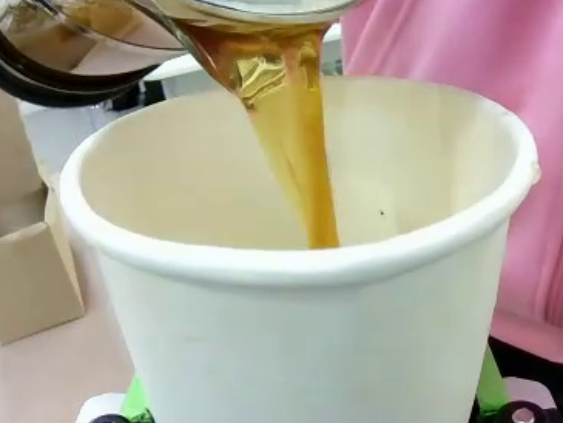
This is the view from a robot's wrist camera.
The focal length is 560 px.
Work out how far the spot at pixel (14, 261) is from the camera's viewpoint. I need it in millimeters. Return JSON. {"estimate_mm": 407}
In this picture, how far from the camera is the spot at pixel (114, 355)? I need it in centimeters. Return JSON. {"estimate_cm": 39.8}
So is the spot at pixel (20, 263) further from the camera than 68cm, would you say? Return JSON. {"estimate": false}
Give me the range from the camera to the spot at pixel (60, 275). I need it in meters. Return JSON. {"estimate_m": 0.431}
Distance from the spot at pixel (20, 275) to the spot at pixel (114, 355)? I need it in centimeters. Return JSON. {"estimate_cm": 10.2}
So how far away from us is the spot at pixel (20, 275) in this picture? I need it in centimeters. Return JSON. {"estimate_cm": 41.3}
